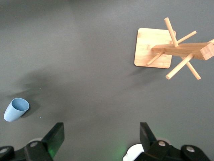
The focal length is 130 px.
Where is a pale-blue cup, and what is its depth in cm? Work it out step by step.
Location: (16, 110)
Endpoints: (5, 119), (25, 99)
Size in pixels = √((25 − 5)² + (119 − 99)²) = 28 px
Real size ≈ 13.5 cm
Distance from the camera = focal length × real size ÷ size in pixels = 130 × 13.5 ÷ 28 = 62.7 cm
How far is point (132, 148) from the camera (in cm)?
66.5
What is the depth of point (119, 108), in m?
0.639
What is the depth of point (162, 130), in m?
0.657
